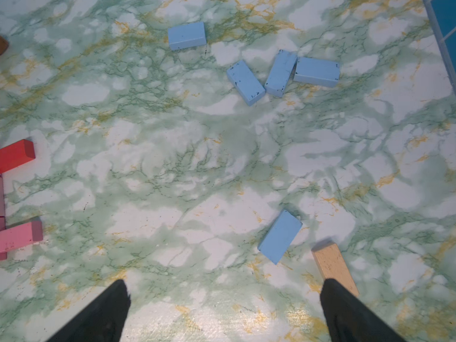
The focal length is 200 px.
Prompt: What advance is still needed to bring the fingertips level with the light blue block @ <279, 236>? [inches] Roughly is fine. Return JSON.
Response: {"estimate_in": 5}

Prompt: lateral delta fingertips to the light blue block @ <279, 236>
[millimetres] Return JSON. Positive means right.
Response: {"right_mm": 75}

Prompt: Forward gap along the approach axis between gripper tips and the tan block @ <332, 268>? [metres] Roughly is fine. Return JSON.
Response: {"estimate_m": 0.11}

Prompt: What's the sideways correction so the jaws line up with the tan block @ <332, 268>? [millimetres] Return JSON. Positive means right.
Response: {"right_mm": 136}

